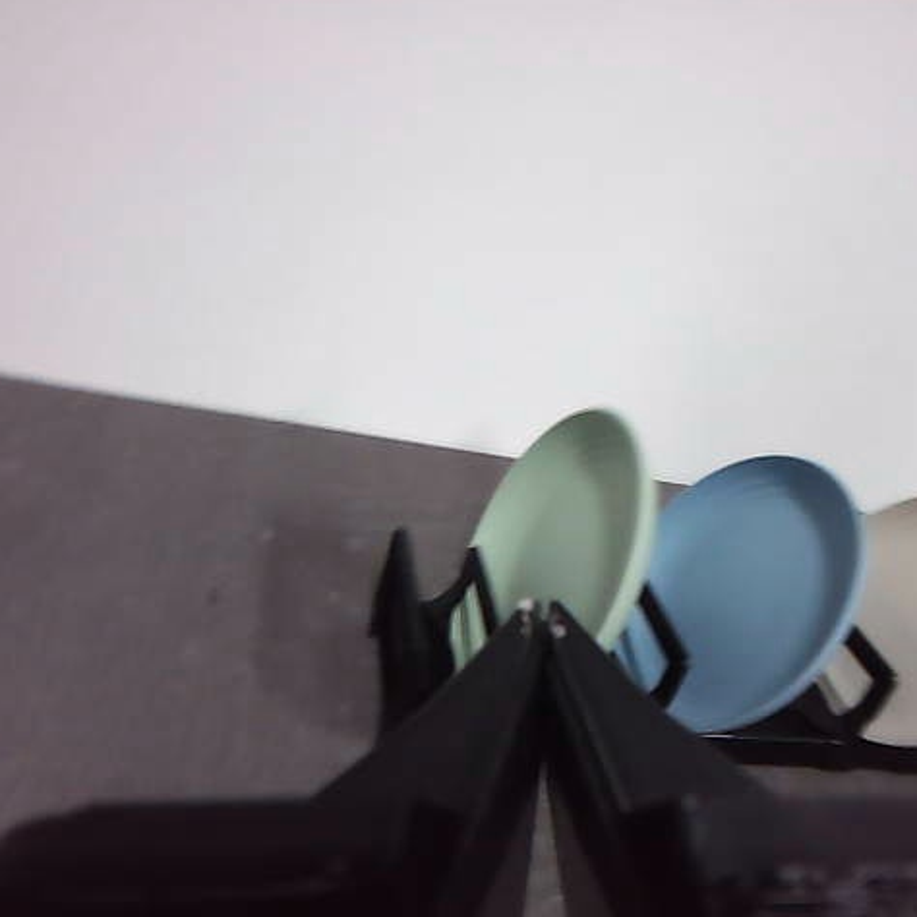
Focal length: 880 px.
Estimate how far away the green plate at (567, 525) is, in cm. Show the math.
Real size ≈ 11.6 cm
Edge pixels: (547, 600), (597, 411)
Size in pixels = √((597 - 547)² + (600 - 411)²) = 196 px
Distance = focal length × real size / size in pixels = 880 × 11.6 / 196 = 52.1 cm
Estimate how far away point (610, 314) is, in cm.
86.0
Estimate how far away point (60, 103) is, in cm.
68.9
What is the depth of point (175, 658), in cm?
48.2
